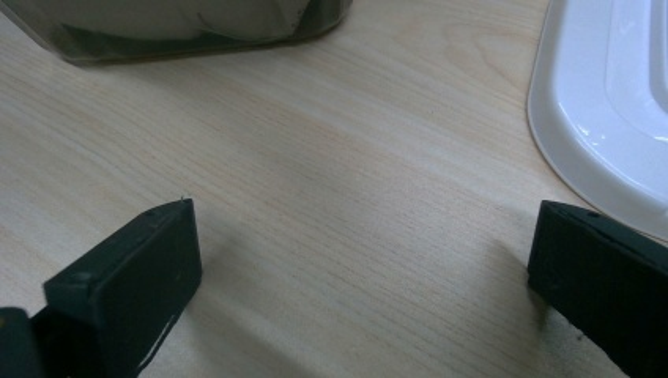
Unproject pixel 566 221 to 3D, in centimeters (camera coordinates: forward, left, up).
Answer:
(7.2, -4.9, -0.7)

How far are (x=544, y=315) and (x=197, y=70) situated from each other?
0.469ft

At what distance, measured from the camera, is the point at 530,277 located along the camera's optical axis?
9.4 centimetres

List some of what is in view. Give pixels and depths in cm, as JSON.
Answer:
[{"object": "table", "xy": [339, 158], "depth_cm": 11.5}]

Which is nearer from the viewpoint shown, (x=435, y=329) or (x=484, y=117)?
(x=435, y=329)

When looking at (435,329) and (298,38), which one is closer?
(435,329)

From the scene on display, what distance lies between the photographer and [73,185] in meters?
0.11

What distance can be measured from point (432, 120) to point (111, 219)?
0.11 metres

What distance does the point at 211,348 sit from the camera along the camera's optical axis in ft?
0.29

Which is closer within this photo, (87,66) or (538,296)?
(538,296)

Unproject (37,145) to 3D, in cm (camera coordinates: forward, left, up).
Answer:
(11.7, 10.2, 1.5)

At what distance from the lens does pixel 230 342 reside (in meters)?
0.09

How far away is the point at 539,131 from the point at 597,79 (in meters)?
0.02

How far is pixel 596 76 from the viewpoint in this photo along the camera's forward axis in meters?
0.12

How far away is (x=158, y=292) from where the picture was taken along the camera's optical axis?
6.6 centimetres

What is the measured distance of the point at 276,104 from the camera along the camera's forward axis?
12.6 centimetres

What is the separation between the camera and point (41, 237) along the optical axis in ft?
0.34

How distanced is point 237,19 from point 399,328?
115mm
